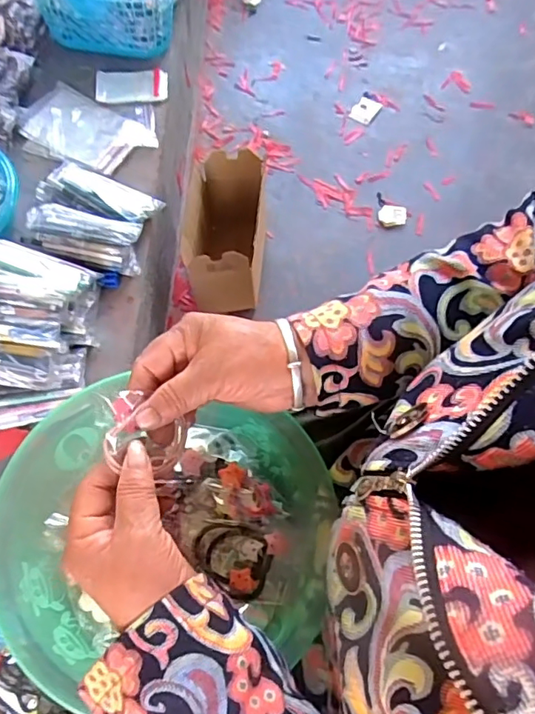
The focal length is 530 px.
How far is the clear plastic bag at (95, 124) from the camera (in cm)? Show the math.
Edge pixels: (43, 96), (157, 148)
Physical span ≈ 21.3 cm
Span in pixels = √((157 - 43)² + (148 - 96)²) = 125 px
Depth = focal length × physical span / span in pixels = 530 × 21.3 / 125 = 90.3 cm
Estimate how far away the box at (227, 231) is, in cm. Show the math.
Edge pixels: (221, 151), (221, 314)
Physical span ≈ 28.7 cm
Span in pixels = 314 - 151 = 163 px
Depth = focal length × physical span / span in pixels = 530 × 28.7 / 163 = 93.3 cm
